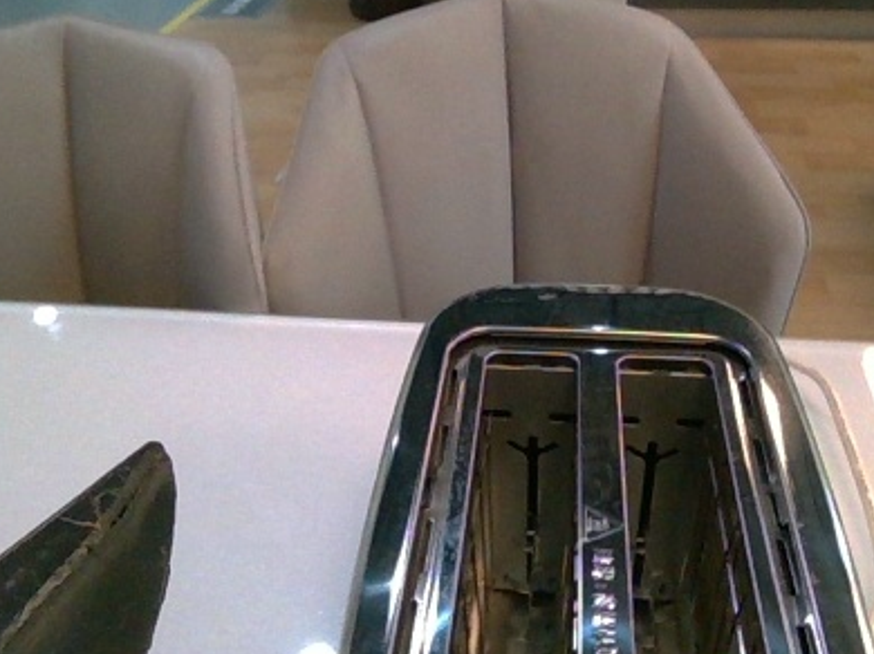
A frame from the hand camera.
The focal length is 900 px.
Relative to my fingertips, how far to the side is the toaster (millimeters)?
Left by 27 millimetres.
